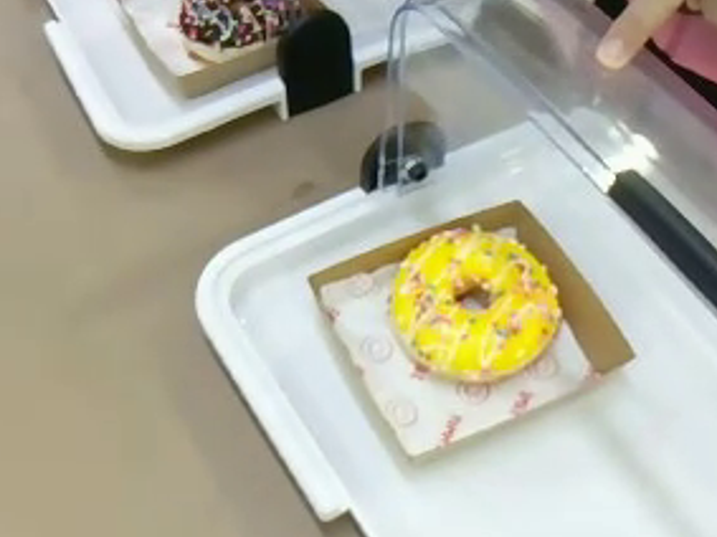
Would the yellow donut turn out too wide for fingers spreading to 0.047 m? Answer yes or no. Yes
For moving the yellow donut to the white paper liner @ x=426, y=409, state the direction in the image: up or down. down
